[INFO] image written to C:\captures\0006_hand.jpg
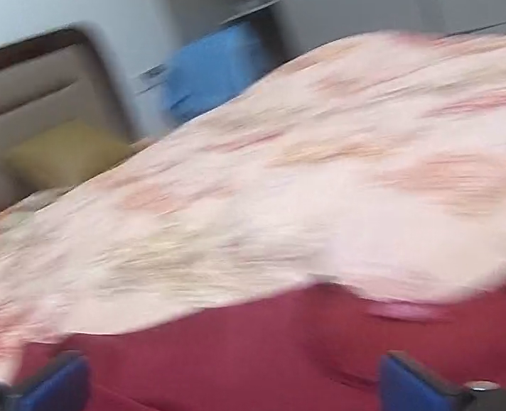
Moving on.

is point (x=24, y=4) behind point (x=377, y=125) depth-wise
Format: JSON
{"value": true}

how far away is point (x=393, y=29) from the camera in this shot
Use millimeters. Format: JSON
{"value_mm": 2521}

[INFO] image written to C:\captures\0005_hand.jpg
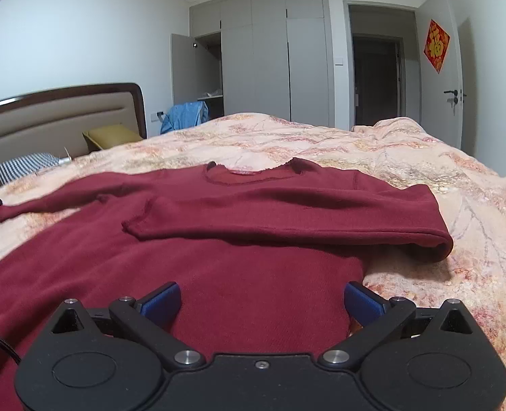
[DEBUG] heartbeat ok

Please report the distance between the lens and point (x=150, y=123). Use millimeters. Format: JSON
{"value_mm": 2424}

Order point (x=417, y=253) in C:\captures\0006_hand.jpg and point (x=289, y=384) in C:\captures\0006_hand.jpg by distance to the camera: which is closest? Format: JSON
{"value": "point (x=289, y=384) in C:\\captures\\0006_hand.jpg"}

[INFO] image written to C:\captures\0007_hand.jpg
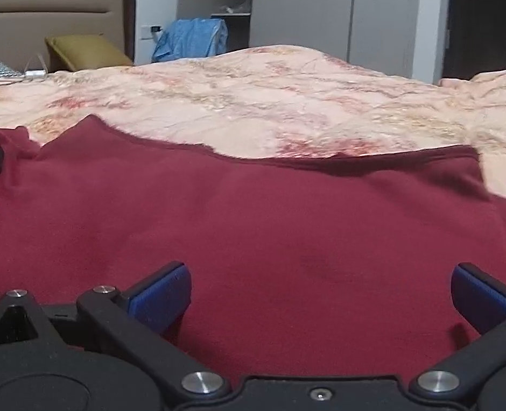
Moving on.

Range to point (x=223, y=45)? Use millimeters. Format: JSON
{"value_mm": 2756}

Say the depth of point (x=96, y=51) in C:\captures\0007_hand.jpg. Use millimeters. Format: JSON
{"value_mm": 1750}

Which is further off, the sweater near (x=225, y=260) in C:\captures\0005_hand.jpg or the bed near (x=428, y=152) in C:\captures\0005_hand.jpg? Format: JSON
{"value": "bed"}

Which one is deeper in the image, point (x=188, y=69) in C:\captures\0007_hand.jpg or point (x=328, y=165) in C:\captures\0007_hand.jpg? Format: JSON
{"value": "point (x=188, y=69) in C:\\captures\\0007_hand.jpg"}

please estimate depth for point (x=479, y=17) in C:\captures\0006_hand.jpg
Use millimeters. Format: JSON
{"value_mm": 2296}

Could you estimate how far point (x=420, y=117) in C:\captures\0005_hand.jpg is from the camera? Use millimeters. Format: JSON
{"value_mm": 2218}

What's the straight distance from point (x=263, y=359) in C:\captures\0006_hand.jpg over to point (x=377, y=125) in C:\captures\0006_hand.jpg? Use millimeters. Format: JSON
{"value_mm": 591}

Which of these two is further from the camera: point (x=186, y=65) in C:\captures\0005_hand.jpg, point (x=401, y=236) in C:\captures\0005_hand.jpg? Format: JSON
{"value": "point (x=186, y=65) in C:\\captures\\0005_hand.jpg"}

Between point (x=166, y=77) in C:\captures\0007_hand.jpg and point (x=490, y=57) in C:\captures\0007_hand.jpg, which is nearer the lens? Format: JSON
{"value": "point (x=166, y=77) in C:\\captures\\0007_hand.jpg"}

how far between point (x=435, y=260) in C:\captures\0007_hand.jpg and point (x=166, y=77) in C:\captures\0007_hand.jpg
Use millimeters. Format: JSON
{"value_mm": 1065}

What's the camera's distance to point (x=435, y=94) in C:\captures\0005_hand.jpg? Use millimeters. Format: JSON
{"value_mm": 1746}

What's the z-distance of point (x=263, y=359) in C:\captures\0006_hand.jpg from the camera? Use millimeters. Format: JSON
{"value_mm": 335}

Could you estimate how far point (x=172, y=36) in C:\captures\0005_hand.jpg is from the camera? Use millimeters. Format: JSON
{"value_mm": 2407}

